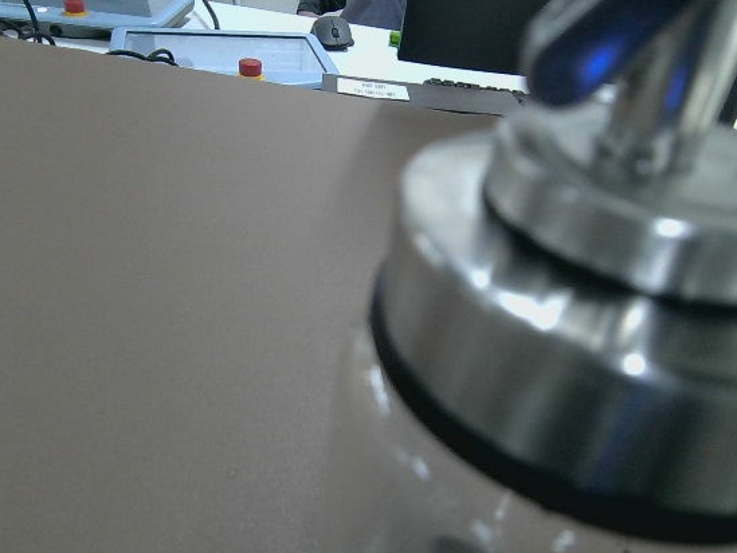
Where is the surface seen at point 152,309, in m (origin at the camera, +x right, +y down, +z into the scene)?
(-0.102, 0.016, 0.292)

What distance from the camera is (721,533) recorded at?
60 millimetres

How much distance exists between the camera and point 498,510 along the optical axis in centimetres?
20.8

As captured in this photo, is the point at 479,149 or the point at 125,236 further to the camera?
the point at 125,236

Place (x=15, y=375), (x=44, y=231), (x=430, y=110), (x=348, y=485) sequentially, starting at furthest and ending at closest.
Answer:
(x=430, y=110) > (x=44, y=231) > (x=15, y=375) > (x=348, y=485)

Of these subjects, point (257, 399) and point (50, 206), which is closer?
point (257, 399)

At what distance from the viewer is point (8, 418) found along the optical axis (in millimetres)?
231

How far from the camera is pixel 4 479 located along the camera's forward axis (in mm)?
211

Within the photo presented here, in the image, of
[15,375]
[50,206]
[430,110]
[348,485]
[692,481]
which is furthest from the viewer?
[430,110]

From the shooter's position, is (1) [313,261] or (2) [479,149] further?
(1) [313,261]

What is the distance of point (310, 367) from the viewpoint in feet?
0.90

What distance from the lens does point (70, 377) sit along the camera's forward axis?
251mm

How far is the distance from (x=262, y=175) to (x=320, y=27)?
69.8cm

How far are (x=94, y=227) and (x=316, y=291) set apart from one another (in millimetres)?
131

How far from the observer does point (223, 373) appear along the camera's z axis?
0.26 metres

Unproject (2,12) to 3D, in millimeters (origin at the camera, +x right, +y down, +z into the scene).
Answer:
(-535, -385, 888)

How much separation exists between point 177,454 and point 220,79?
40.8 centimetres

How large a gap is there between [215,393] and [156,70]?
0.40m

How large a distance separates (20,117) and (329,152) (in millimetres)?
223

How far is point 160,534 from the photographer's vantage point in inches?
7.96

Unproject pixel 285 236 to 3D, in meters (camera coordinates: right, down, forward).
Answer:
(-0.048, -0.023, 0.358)

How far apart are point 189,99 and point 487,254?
50.6 centimetres

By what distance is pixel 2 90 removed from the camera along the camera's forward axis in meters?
0.48
